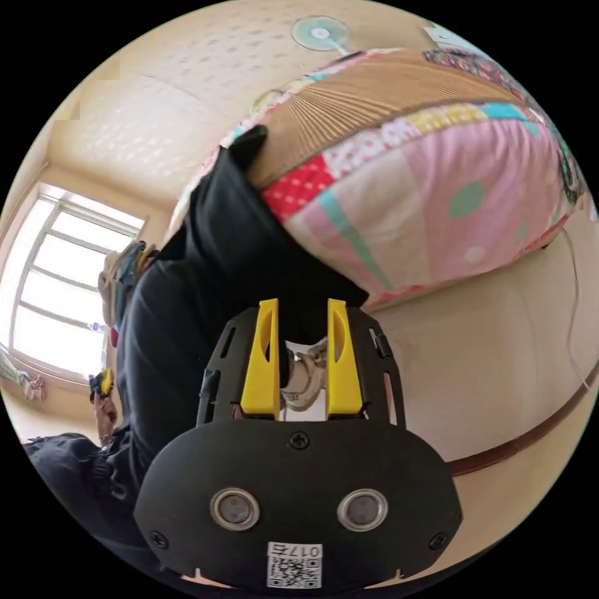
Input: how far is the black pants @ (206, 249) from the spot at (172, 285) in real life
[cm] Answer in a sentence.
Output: The estimated distance from the black pants @ (206, 249) to the spot at (172, 285) is 8.7cm.
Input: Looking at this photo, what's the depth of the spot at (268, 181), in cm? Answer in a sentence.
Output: In this image, the depth of the spot at (268, 181) is roughly 18.6cm.
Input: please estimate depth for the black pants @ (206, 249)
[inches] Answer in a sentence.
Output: The depth of the black pants @ (206, 249) is 9.7in.
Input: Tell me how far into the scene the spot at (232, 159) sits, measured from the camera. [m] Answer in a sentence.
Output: In camera coordinates, the spot at (232, 159) has a depth of 0.175m.
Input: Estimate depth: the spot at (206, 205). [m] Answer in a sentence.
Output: The distance from the camera to the spot at (206, 205) is 0.220m.
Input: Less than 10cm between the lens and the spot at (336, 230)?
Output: no
